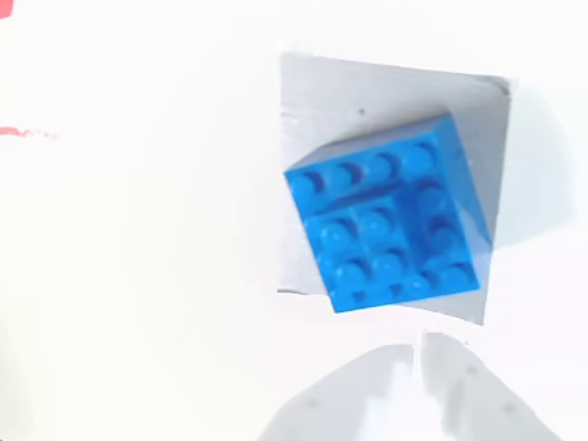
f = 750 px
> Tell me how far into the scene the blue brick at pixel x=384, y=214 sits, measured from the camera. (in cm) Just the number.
13.6
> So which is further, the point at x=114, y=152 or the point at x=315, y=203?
point at x=114, y=152
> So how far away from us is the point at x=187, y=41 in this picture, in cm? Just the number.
17.0
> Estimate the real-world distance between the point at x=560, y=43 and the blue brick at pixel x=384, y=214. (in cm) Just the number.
5.0
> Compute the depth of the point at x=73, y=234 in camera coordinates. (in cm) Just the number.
20.5
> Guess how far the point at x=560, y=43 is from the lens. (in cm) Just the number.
13.8
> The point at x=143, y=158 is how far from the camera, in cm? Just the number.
18.6
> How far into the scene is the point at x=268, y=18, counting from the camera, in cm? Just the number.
16.1
